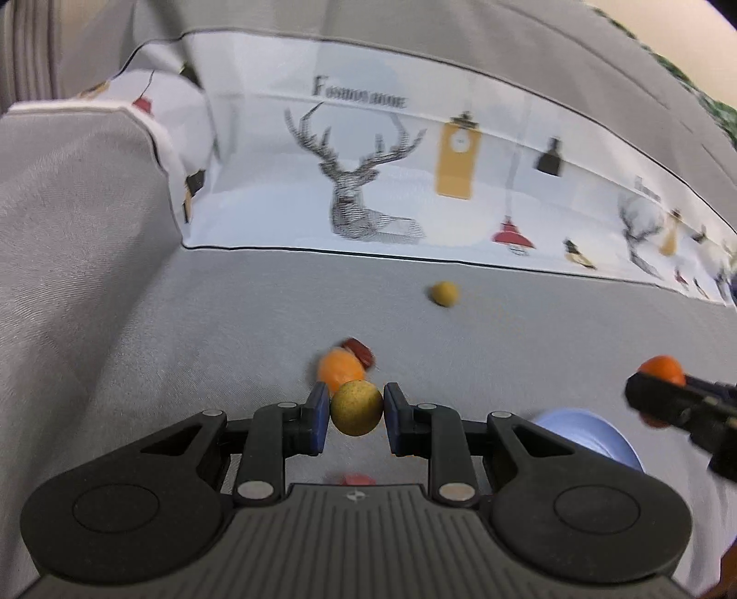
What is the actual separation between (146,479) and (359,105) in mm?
459

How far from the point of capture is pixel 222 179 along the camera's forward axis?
395 millimetres

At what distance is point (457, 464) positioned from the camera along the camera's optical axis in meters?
0.07

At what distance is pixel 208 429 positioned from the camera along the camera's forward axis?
82mm

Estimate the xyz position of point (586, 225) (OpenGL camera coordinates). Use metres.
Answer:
(0.424, 0.153, -0.524)

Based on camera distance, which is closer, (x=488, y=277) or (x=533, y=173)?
(x=488, y=277)

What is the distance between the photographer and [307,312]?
321 mm

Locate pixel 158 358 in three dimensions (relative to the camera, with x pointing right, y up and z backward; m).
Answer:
(-0.170, -0.043, -0.253)

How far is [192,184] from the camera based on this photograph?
344 mm

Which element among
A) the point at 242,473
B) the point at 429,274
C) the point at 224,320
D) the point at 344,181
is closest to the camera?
the point at 242,473

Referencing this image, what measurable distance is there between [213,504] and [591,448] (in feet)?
1.13

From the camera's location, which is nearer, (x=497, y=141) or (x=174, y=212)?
(x=174, y=212)

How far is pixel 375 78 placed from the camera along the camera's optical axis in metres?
0.38

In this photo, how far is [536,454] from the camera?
75 mm

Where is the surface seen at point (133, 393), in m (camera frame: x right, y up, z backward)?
(-0.180, -0.069, -0.224)

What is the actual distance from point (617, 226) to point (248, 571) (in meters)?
0.76

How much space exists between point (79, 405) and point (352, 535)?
0.22 meters

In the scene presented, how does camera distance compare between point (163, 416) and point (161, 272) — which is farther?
point (161, 272)

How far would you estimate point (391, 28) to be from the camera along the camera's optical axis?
0.34 m

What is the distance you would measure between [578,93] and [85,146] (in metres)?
0.64

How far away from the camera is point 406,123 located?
420 millimetres

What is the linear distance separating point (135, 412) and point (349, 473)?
6.77 inches

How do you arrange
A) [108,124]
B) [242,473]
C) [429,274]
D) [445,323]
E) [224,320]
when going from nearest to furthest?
[242,473]
[108,124]
[224,320]
[445,323]
[429,274]
